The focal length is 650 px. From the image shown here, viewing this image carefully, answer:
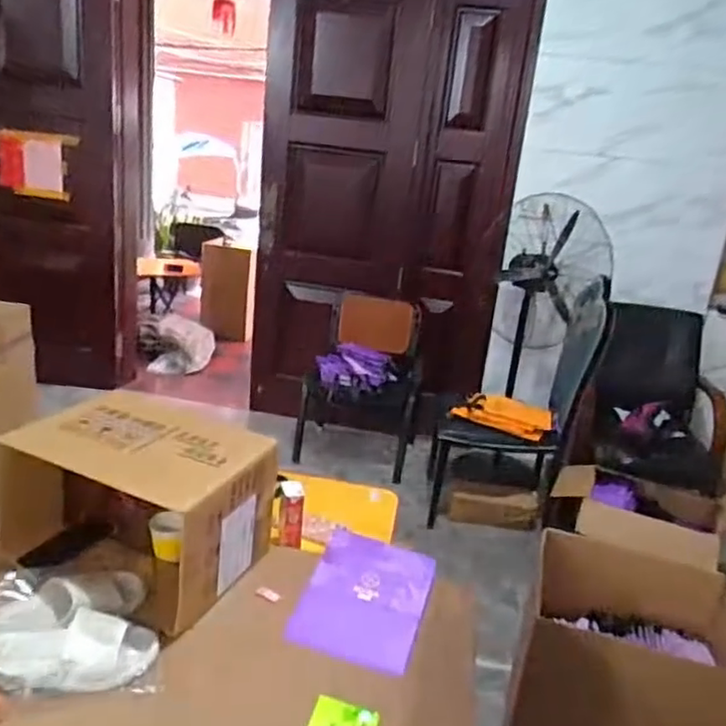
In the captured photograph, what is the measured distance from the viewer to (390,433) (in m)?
2.512

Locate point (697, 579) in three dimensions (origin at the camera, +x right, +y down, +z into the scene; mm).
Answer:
(741, 480, 1430)

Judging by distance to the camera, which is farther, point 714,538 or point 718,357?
point 718,357

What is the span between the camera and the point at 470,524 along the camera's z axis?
86.53 inches

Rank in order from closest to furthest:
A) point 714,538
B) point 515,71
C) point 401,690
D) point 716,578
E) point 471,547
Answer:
point 401,690 → point 716,578 → point 714,538 → point 471,547 → point 515,71

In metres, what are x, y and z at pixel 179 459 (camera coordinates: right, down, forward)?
(-0.301, 0.159, 1.062)

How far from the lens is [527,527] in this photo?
2.112 metres

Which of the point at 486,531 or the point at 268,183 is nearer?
the point at 486,531

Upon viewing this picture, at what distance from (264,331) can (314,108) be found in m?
0.945

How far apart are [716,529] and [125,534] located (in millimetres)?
1686

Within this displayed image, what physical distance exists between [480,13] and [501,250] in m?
0.848

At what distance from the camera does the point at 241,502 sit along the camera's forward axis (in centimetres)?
106.6

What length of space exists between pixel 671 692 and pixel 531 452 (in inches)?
40.83

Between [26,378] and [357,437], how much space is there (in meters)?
1.220

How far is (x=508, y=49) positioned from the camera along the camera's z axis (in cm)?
234.5

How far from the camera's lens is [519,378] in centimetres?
245.6

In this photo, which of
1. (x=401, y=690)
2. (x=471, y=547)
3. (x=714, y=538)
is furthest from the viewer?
(x=471, y=547)

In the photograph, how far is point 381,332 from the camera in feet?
8.421

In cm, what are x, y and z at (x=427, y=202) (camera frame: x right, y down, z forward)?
(25.9, -64.8, 260.9)

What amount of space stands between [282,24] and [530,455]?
6.109ft

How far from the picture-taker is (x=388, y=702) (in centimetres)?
93.1

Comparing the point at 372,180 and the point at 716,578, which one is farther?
the point at 372,180

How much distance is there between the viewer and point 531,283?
2356mm
